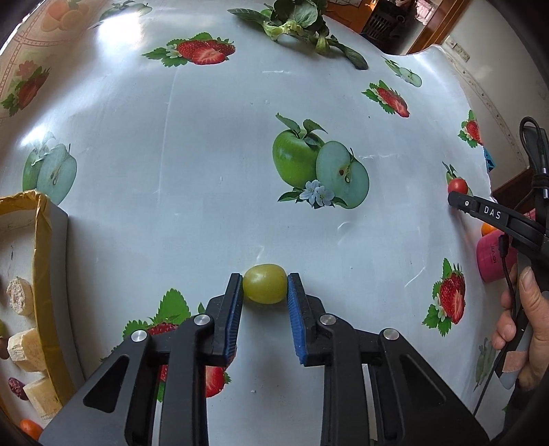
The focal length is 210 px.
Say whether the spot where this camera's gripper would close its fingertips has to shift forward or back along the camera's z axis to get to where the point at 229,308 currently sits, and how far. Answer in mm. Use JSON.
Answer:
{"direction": "back", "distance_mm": 41}

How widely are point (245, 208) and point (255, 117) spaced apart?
7.7 centimetres

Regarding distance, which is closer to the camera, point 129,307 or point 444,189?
point 129,307

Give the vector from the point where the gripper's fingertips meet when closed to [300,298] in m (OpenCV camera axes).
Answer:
(0.018, 0.001, -0.034)

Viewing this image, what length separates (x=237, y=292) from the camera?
0.342 feet

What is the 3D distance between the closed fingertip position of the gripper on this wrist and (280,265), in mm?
15

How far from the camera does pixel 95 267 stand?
4.26 inches

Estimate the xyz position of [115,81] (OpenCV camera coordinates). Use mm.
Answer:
(-140, -136, 127)

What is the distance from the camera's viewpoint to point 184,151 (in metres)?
0.138

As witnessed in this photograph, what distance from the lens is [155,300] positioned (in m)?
0.113

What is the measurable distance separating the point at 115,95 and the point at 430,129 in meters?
0.413

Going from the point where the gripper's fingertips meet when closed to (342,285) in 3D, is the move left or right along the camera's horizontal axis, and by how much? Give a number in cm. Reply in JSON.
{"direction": "right", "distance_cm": 5.6}

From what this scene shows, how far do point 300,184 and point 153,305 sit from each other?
0.433ft

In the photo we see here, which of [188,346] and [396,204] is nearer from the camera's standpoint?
[188,346]

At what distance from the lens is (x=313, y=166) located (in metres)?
0.158

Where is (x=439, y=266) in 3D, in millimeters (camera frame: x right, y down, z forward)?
(179, 42, 157)

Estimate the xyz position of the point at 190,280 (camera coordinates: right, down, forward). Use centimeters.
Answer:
(-4.5, 3.4, 12.2)

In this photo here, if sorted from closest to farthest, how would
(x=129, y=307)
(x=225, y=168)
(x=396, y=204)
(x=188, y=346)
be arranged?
1. (x=188, y=346)
2. (x=129, y=307)
3. (x=225, y=168)
4. (x=396, y=204)

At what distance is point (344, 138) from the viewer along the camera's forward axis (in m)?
0.174

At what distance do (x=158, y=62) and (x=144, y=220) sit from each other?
0.510 feet

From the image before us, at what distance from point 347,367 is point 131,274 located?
12.8cm

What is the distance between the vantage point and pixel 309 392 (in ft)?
0.352

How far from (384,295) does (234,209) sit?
13.1 cm

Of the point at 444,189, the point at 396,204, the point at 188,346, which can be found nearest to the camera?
the point at 188,346

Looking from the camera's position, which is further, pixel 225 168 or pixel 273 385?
pixel 225 168

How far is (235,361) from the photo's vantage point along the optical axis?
11.0 centimetres

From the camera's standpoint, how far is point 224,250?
0.131 m
